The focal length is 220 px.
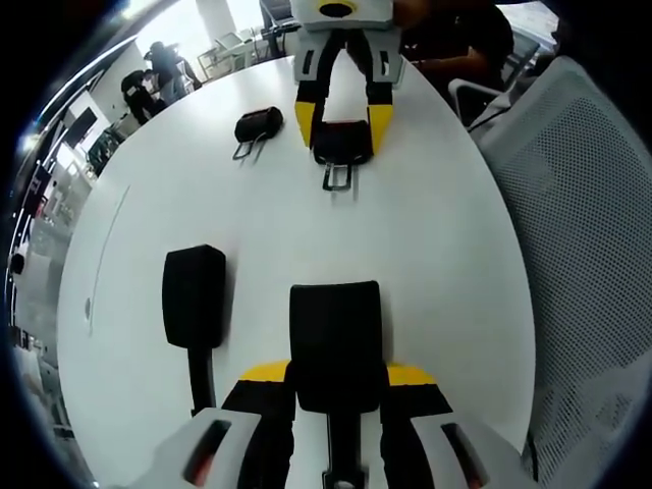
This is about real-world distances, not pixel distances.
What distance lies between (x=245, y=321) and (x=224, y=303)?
2.4 centimetres

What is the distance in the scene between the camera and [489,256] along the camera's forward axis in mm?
140

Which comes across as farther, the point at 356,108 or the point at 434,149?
the point at 356,108

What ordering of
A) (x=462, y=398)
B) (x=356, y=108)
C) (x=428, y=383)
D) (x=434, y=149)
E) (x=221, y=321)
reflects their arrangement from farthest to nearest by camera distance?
(x=356, y=108) → (x=434, y=149) → (x=221, y=321) → (x=462, y=398) → (x=428, y=383)

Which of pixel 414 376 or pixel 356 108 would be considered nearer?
pixel 414 376

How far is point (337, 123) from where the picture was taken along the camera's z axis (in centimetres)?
16.8

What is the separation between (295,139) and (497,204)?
0.706 ft

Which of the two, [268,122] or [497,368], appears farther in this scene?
[268,122]

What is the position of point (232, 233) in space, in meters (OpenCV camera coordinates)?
(-0.089, -0.022, 0.170)

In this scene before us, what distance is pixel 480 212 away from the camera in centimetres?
15.3

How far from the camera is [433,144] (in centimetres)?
18.6

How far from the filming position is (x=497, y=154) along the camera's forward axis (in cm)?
17.0

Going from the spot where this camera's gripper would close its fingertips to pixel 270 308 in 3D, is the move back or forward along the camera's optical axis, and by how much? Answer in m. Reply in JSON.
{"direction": "forward", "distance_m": 0.029}

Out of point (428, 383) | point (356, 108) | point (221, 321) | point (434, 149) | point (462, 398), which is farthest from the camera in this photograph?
point (356, 108)

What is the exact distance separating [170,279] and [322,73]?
21.7 cm

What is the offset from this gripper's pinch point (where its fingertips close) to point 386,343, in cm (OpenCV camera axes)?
(2.9, -0.4, 1.3)

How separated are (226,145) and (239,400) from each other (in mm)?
275

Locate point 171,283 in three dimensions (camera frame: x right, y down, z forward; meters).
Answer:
(-0.121, 0.018, 0.125)

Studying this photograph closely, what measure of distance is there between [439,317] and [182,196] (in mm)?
283

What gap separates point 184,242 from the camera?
174mm

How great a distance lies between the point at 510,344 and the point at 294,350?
15.5cm

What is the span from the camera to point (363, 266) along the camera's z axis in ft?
0.487

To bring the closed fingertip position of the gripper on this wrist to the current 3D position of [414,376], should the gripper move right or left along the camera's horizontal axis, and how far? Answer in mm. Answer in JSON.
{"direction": "right", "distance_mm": 32}

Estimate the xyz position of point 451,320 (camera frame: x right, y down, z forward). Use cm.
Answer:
(7.9, 4.1, 12.8)

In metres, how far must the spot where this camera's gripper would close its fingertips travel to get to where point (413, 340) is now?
0.049

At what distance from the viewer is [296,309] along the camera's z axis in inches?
4.69

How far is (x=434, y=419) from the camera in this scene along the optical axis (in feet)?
0.170
